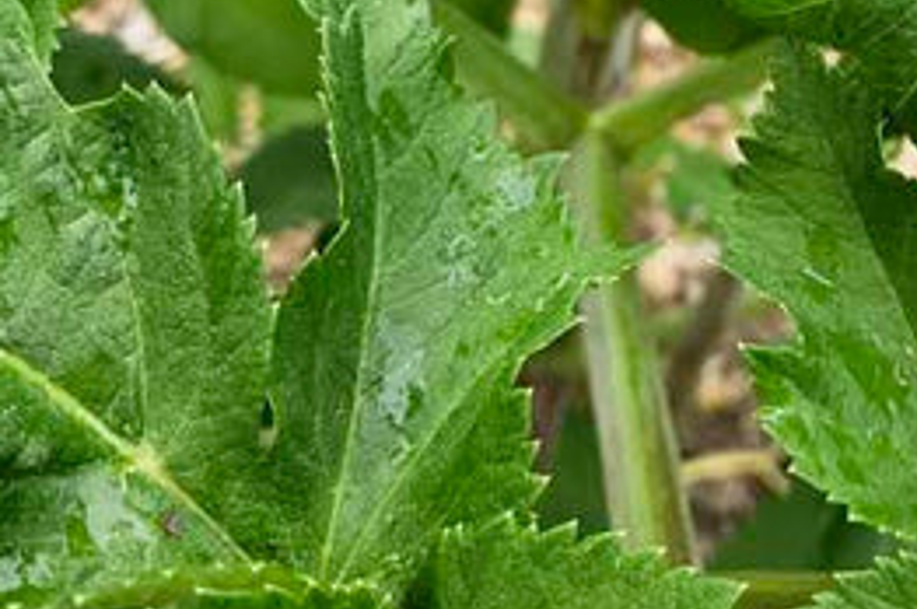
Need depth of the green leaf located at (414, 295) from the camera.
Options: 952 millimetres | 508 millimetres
508 millimetres
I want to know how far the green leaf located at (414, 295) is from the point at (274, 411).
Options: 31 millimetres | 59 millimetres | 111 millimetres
31 millimetres
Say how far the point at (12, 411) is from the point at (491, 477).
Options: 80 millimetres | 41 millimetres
80 millimetres
